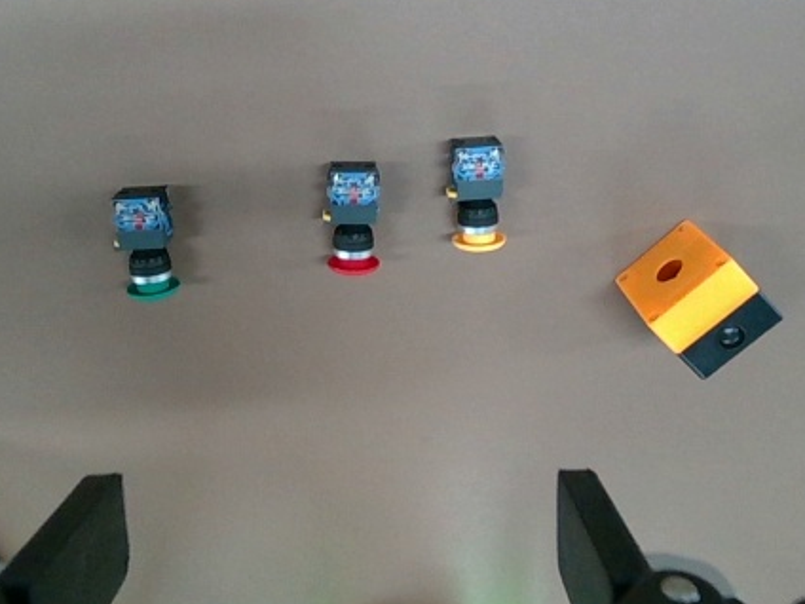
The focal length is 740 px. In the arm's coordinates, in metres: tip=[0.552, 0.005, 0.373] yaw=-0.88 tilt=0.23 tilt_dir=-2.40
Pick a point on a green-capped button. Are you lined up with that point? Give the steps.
Green-capped button: pixel (145, 240)
Spot straight below the gripper: (362, 119)
Error right in the picture ≈ -0.151 m
Error up in the picture ≈ -0.076 m
Picture right, in the arm's axes = (cos(yaw), sin(yaw)) = (cos(-0.88), sin(-0.88)) = (0.637, -0.771)
Picture up, in the arm's axes = (-sin(yaw), cos(yaw)) = (0.771, 0.637)
Move = error right × picture right + error up × picture up = -0.151 × (0.637, -0.771) + (-0.076) × (0.771, 0.637) = (-0.155, 0.068) m
Goal = tip + move = (0.552, 0.005) + (-0.155, 0.068) = (0.397, 0.073) m
Distance to move = √((-0.155)² + 0.068²) = 0.169 m
Lined up (within 0.02 m)? 0.169 ≥ 0.02, so no
